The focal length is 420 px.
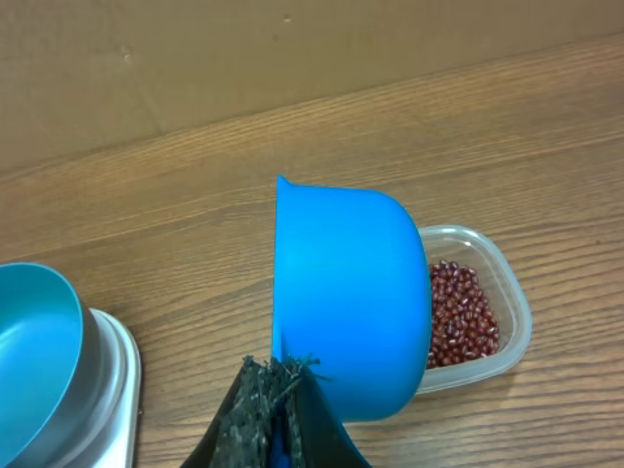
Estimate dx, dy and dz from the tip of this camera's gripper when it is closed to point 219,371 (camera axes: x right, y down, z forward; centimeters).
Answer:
(-7.6, 8.5, 27.0)

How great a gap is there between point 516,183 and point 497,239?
0.073 meters

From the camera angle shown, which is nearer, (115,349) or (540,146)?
(115,349)

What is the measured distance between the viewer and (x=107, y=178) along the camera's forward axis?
0.521 meters

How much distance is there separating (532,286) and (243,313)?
0.256 meters

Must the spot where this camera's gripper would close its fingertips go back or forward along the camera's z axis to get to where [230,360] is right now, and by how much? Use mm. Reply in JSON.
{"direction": "forward", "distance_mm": 274}

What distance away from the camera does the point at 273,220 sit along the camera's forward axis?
450mm

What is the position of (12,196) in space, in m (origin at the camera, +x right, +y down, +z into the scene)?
(-0.393, -0.048, 0.526)

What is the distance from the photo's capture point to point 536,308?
0.362m

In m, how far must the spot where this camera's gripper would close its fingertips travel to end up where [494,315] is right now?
0.263

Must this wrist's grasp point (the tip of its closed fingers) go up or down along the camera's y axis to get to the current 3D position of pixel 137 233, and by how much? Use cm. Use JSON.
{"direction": "up", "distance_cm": 3.5}

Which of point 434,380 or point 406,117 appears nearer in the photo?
point 434,380

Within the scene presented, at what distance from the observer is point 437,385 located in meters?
0.278

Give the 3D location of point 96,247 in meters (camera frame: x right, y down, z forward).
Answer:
(-0.242, 0.015, 0.459)

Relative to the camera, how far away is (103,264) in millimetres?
445

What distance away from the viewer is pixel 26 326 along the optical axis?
14.18 inches

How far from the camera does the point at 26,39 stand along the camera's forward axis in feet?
1.419

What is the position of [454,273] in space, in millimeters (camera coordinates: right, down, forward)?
(113, 32, 344)

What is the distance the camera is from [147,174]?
51.4 cm

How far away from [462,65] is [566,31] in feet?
0.419

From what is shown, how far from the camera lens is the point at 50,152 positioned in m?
0.550

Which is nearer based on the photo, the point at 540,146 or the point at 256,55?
the point at 540,146

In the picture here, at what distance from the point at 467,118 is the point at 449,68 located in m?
0.096

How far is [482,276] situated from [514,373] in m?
0.081

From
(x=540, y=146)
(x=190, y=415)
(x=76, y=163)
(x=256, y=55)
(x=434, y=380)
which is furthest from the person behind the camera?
(x=76, y=163)

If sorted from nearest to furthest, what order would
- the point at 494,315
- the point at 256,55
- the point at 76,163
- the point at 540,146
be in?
the point at 494,315 → the point at 540,146 → the point at 256,55 → the point at 76,163

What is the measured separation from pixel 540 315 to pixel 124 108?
507mm
